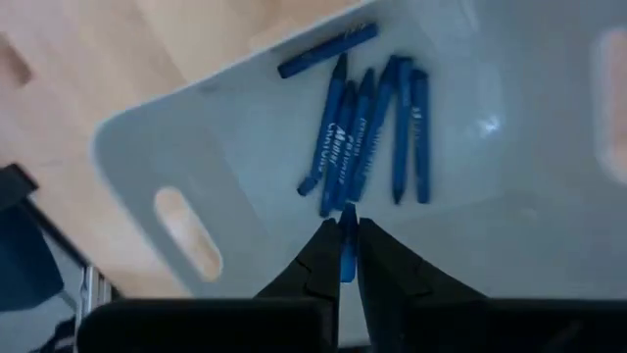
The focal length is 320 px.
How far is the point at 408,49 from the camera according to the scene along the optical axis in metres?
0.166

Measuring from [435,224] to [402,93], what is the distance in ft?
0.297

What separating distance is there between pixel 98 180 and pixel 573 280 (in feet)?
1.157

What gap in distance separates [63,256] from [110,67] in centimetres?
19.5

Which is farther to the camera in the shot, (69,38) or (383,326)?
(69,38)

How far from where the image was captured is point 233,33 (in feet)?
0.584

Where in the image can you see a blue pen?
[348,257]

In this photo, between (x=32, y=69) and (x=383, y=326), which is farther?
(x=32, y=69)

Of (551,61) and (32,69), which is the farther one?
(32,69)

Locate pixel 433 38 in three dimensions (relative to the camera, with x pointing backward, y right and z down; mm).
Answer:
(-162, 61, -71)

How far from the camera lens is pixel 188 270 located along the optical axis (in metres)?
0.273

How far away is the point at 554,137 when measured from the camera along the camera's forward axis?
0.568 ft

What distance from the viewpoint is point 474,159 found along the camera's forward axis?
0.186 meters

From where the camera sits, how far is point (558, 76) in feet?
0.524

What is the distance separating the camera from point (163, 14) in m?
0.180

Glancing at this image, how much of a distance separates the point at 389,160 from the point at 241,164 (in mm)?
98

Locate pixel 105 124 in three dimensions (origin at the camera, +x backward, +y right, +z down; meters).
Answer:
(-0.221, -0.148, -0.038)

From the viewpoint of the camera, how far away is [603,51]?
0.152 m
